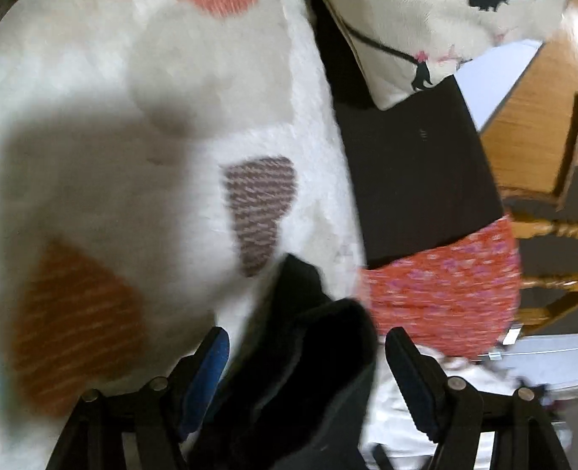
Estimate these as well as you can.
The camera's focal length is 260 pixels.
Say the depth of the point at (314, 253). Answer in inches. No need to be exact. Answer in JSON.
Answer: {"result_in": 8}
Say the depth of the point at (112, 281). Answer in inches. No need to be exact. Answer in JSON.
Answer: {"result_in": 3}
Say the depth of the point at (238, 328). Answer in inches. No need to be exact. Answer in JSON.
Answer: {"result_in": 5}
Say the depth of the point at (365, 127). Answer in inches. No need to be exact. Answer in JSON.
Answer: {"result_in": 13}
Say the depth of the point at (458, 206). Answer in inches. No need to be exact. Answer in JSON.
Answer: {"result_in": 14}
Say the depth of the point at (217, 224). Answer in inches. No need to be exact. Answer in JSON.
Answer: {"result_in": 4}
